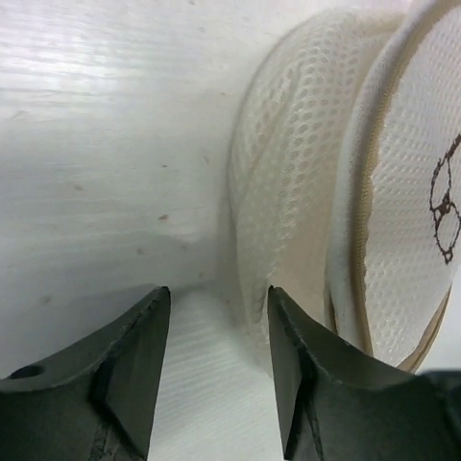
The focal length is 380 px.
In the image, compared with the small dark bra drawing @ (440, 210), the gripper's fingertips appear lower.
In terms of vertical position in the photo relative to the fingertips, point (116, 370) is further down.
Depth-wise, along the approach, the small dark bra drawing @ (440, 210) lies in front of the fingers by 0.034 metres.
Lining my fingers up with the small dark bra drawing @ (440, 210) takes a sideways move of 0.093 metres to the right.
